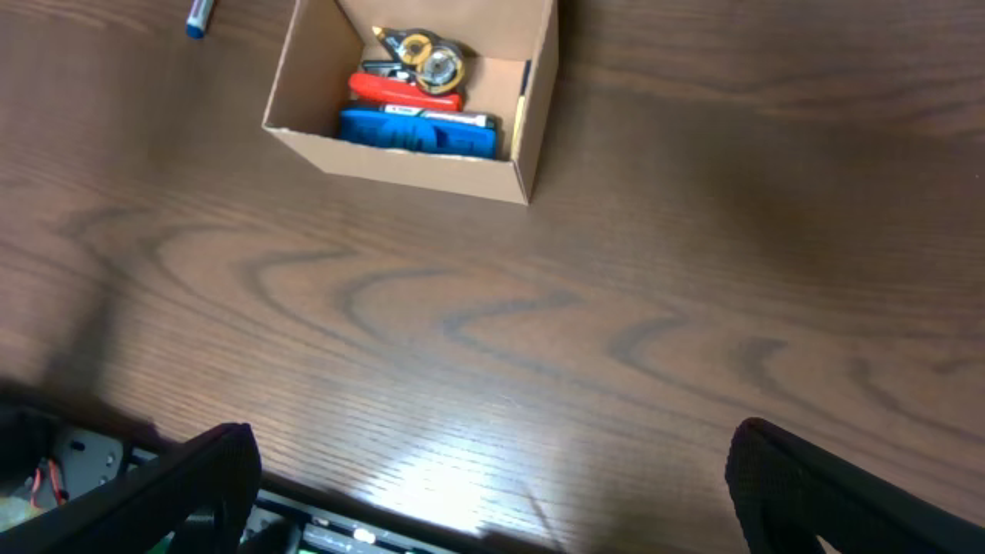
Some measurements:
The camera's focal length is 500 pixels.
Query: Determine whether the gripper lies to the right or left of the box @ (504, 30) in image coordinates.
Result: left
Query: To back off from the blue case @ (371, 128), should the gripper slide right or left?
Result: right
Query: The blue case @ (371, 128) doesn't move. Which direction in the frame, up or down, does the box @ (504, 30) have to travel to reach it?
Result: down
